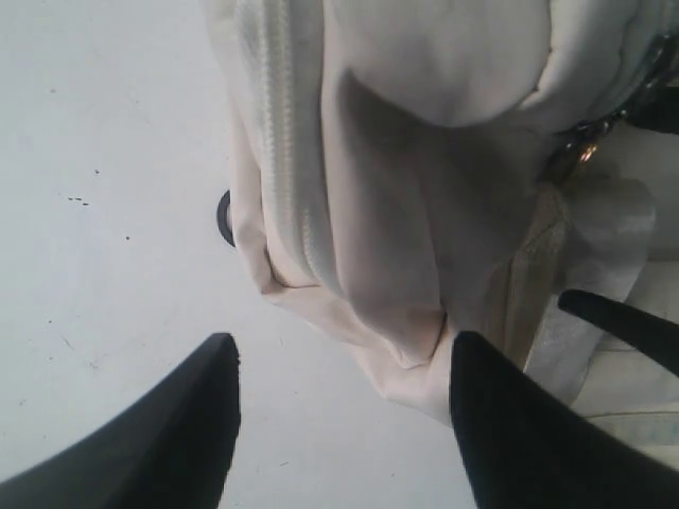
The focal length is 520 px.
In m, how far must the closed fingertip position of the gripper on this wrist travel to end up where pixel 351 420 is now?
0.17

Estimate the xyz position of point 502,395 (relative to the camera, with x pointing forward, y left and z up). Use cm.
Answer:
(9.5, -3.0, -3.0)

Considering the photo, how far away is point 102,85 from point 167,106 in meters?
0.03

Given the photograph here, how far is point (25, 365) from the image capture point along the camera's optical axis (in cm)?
25.3

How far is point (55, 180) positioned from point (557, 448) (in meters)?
0.24

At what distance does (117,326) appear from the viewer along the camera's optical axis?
257 millimetres

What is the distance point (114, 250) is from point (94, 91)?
0.07 meters

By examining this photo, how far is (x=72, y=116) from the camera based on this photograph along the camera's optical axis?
24.6cm

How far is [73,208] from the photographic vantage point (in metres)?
0.25

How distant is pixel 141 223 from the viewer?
255 millimetres

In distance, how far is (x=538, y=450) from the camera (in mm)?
81

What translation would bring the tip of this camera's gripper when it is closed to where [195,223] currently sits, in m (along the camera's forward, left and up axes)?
(0.139, 0.072, 0.036)

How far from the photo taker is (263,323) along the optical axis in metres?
0.27

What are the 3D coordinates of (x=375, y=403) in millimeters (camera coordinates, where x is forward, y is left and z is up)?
(279, -20, -92)

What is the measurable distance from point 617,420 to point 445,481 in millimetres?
95

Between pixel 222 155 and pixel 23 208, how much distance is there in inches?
3.71

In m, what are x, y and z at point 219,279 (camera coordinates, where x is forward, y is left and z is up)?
(0.262, 0.060, -0.024)

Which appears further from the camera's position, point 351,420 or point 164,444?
point 351,420

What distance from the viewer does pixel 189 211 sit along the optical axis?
0.26 meters

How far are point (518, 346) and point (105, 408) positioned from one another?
0.650ft

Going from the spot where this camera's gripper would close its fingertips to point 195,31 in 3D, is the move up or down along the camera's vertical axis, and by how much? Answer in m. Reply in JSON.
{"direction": "up", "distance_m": 0.127}

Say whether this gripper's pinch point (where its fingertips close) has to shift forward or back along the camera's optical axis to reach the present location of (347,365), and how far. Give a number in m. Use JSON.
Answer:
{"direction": "forward", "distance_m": 0.155}

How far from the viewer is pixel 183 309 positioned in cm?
26.1

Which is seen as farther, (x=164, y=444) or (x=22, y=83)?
(x=22, y=83)

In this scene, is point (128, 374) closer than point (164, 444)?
No
